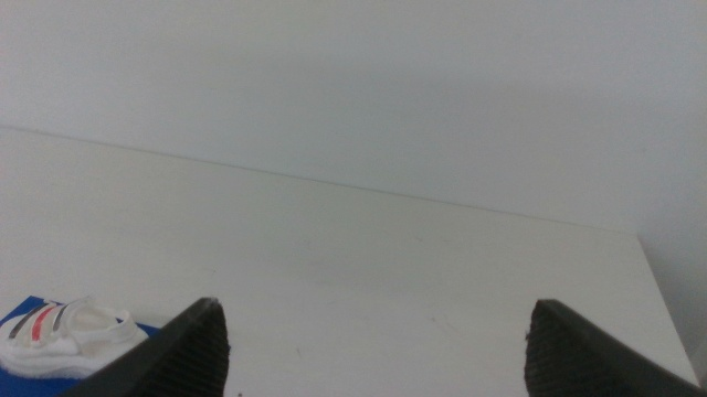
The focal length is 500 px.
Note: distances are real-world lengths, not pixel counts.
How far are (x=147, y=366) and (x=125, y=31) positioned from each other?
0.641 meters

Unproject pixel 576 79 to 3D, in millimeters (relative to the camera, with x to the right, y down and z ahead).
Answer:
(253, -133, 552)

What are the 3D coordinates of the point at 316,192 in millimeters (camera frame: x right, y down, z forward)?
(-39, -11, 650)

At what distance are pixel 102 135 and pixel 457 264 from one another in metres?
0.524

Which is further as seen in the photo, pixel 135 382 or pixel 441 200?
pixel 441 200

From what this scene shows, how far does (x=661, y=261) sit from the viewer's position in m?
0.632

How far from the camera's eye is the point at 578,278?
0.538 meters

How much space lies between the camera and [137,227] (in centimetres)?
55.8

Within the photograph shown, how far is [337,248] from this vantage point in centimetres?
55.2

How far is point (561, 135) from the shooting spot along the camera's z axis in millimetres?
582

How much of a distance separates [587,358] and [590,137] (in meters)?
0.549

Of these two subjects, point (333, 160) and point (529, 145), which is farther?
point (333, 160)

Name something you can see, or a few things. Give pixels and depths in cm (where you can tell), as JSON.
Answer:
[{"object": "shoe", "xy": [61, 335], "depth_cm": 37.3}, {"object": "mat", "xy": [30, 303]}]

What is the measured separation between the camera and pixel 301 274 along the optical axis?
20.18 inches

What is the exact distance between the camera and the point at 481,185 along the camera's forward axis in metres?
0.634

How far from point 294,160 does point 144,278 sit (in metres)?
0.257

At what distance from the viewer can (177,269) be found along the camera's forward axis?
0.503 meters

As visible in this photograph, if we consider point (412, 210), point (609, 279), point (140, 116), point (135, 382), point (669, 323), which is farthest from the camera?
point (140, 116)
